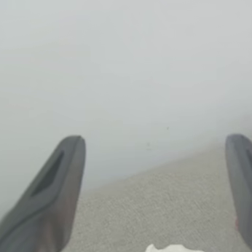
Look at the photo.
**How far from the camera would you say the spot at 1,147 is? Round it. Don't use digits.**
fifty-three centimetres

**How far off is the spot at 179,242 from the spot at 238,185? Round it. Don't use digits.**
twenty-five centimetres

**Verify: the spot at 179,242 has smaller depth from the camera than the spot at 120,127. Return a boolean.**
true

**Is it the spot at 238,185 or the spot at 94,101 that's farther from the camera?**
the spot at 94,101

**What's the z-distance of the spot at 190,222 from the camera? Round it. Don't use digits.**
thirty-five centimetres

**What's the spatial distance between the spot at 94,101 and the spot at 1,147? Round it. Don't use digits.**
fifteen centimetres

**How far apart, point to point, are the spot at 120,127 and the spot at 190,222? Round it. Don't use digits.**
twenty-six centimetres

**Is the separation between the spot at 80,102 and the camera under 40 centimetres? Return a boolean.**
false

